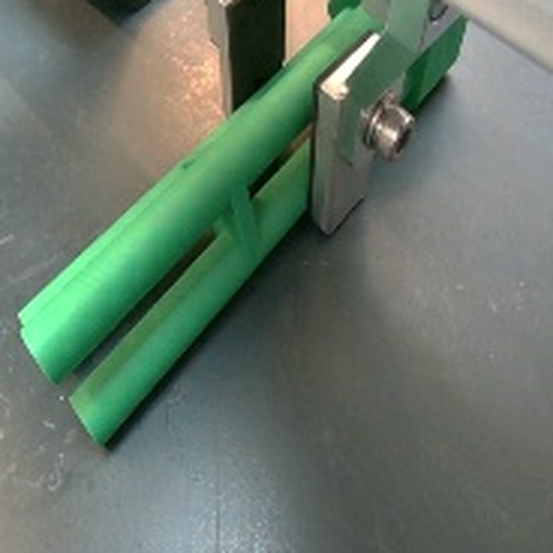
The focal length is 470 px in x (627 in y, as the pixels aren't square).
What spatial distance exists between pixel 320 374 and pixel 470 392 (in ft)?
0.124

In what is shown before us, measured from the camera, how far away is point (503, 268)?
134 mm

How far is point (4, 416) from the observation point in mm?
120

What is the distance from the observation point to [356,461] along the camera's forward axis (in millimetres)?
113

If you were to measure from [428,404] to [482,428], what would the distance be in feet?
0.043

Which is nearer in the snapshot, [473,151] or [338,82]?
[338,82]

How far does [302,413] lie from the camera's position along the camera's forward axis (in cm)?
11.8

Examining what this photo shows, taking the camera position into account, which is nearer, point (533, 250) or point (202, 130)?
point (533, 250)

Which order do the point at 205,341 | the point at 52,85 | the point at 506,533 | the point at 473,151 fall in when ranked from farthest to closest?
the point at 52,85 → the point at 473,151 → the point at 205,341 → the point at 506,533

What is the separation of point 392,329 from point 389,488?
1.25 inches

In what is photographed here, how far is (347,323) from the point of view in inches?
5.06

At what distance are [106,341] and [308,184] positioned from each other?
6.8 centimetres

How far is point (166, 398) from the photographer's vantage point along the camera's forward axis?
12.1 cm

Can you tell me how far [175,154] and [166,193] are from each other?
0.046 meters

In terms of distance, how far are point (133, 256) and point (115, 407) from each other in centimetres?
2.7

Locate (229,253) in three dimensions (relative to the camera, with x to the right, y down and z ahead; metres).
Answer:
(-0.013, -0.005, 0.132)

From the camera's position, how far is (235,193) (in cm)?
12.2

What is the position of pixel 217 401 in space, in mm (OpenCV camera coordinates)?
(-15, 24, 120)

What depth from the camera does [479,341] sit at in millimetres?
125

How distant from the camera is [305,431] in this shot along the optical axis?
116 mm

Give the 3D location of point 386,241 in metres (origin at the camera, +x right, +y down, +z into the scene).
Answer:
(0.032, -0.008, 0.139)

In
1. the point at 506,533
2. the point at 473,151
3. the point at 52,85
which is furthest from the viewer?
the point at 52,85

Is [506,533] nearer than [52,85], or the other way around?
[506,533]
